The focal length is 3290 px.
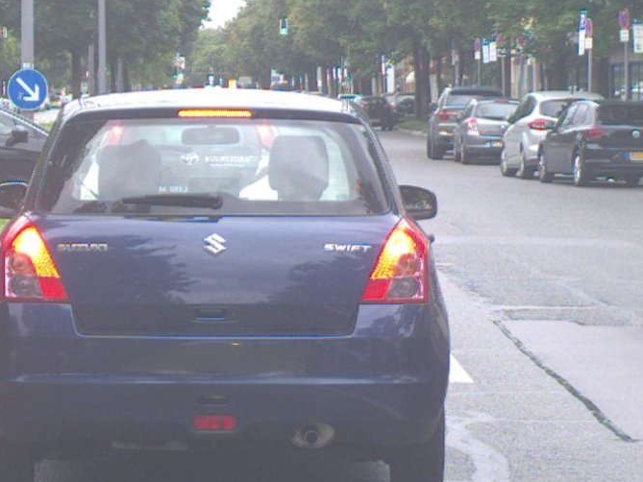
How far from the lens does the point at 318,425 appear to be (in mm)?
11186

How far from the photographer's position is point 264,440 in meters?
11.2

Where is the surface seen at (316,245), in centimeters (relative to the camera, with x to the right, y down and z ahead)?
(-2, 1, 1131)

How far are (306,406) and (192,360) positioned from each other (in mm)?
417

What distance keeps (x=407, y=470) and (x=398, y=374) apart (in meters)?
0.50

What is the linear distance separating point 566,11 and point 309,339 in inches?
2520

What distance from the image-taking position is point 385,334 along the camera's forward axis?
11261 mm

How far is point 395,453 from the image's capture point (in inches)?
441

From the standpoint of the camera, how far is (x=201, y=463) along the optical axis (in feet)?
39.0

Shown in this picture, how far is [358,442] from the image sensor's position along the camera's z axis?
37.3ft

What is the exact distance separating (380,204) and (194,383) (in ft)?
2.93

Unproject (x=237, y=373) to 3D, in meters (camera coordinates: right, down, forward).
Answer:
(-0.28, 0.44, 11.12)

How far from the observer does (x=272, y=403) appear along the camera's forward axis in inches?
440

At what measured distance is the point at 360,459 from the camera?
37.8 feet

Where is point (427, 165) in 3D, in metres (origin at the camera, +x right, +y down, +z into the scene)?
(0.37, -0.26, 11.41)

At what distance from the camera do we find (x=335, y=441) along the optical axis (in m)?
11.4
